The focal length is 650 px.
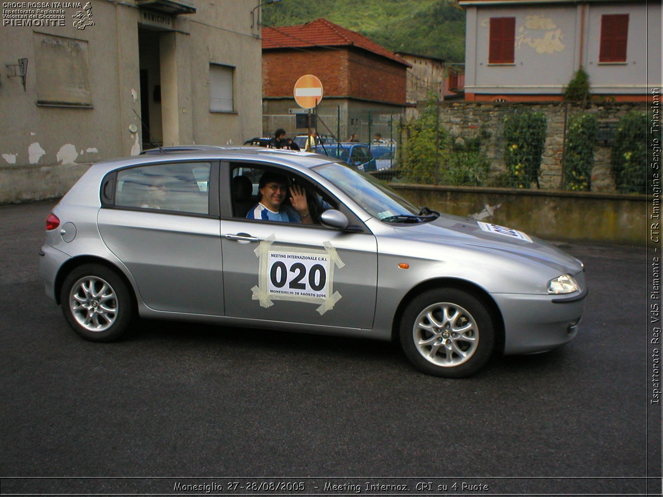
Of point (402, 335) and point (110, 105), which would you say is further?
point (110, 105)

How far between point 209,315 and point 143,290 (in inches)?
23.9

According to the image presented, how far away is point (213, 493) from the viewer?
10.8 feet

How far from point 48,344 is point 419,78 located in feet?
183

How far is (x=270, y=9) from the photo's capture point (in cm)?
6888

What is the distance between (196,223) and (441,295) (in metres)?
2.05

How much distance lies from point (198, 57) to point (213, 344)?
17847 mm

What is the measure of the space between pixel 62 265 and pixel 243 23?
2001 cm

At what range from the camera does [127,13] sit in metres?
18.4

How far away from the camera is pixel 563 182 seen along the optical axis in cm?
1191

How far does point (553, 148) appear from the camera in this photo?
481 inches

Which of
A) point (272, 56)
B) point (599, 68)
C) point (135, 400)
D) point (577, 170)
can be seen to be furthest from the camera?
point (272, 56)

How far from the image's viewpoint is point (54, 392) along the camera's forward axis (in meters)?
4.52

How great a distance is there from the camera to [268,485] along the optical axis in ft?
11.0

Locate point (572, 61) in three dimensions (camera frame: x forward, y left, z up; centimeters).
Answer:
(2972, -1101, 857)

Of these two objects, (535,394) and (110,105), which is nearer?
(535,394)

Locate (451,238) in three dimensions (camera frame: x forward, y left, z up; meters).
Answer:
(5.00, -0.92, 0.08)

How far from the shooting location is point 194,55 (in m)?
21.4

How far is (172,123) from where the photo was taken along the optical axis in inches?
818

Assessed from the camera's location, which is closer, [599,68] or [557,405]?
[557,405]

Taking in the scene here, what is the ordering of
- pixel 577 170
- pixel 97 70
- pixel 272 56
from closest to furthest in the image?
pixel 577 170 < pixel 97 70 < pixel 272 56

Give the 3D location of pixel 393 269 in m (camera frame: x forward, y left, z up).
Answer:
(4.83, -0.46, -0.16)

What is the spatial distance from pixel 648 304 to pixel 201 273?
5038mm
